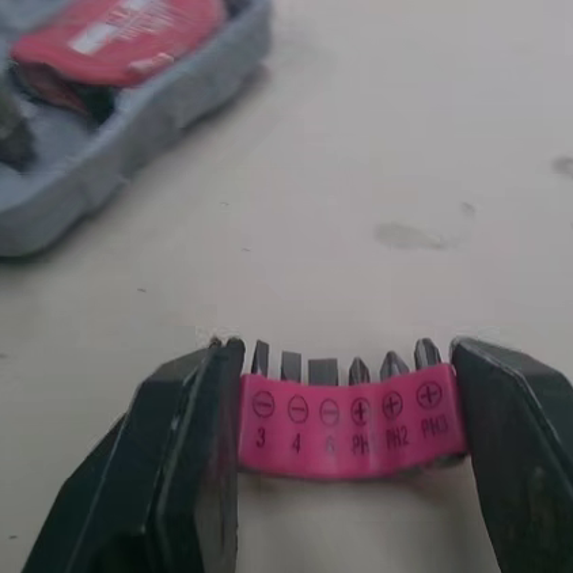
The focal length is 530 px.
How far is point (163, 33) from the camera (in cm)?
14.5
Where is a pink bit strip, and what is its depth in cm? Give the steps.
Position in the image: (393, 427)
Opposite edges: (349, 385), (354, 478)
Size in the image = √((354 − 349)² + (478 − 385)²) = 93 px
Physical size ≈ 1.7 cm
Depth = focal length × physical size / size in the image = 530 × 1.7 / 93 = 9.7 cm
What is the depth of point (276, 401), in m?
0.099
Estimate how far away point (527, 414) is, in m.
0.068
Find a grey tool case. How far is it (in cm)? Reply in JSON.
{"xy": [12, 213], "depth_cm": 11.5}
